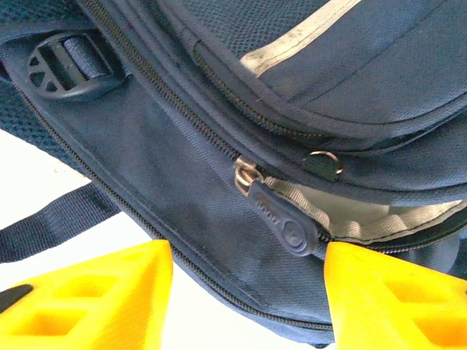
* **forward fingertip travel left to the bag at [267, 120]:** 1 in
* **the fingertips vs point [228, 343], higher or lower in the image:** higher
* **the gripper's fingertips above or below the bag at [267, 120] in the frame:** below
